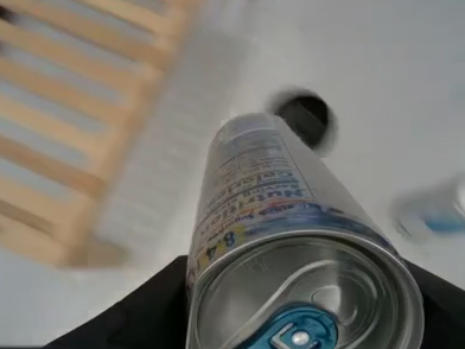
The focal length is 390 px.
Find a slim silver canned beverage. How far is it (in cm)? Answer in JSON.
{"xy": [306, 315], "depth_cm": 7.6}
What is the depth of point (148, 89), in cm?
28.5
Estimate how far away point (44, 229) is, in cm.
26.4
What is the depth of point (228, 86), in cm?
46.8
